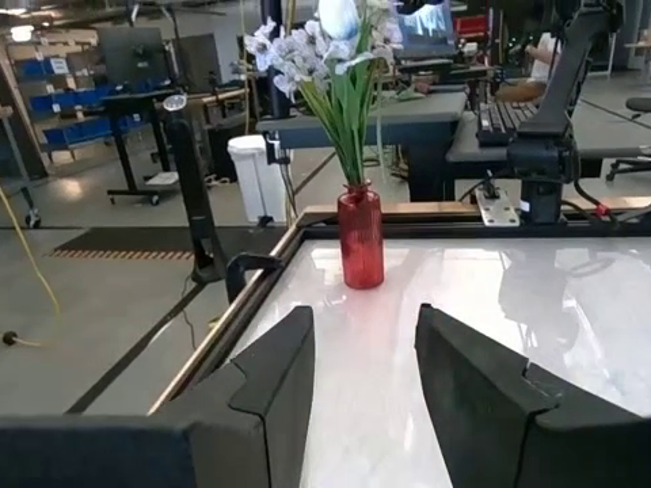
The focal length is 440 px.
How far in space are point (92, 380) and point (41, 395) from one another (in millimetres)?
189

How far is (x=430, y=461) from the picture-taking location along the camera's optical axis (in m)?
0.309

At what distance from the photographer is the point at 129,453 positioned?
3.5 cm

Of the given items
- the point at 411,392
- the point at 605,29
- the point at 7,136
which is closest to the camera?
the point at 411,392

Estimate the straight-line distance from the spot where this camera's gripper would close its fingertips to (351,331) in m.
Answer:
0.367

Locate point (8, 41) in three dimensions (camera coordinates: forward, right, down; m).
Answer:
(4.754, -3.443, -2.204)

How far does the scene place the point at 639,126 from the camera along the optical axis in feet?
13.160

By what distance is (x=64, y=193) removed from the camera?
457.4 centimetres

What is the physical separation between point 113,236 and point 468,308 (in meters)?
3.300

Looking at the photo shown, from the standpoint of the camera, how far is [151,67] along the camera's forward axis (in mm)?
3724

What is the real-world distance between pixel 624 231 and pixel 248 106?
14.908 feet

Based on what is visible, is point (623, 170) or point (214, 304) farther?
point (623, 170)

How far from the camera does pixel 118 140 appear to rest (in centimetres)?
396.9

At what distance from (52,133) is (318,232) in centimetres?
569.1

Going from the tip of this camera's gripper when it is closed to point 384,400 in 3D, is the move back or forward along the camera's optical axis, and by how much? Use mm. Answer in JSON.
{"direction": "forward", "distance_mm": 261}

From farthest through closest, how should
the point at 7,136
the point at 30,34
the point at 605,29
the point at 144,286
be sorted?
the point at 30,34, the point at 7,136, the point at 144,286, the point at 605,29

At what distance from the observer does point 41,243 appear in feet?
10.856

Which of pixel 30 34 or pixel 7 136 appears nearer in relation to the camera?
pixel 7 136

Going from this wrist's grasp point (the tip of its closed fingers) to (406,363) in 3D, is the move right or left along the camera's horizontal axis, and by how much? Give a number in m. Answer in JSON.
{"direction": "right", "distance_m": 0.065}

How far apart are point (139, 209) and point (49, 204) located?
3.819 feet

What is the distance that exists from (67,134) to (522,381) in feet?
20.583

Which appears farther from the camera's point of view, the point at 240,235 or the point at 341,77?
the point at 240,235

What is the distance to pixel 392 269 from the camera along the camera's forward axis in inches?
23.20

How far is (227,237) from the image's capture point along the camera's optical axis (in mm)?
3047

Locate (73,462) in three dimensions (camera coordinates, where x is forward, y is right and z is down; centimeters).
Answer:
(3.5, -2.1, 1.8)

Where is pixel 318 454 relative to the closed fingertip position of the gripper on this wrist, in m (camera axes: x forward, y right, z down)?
(0.216, -0.016, 0.137)

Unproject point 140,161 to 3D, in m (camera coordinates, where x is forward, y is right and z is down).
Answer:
(4.788, -2.018, -0.893)
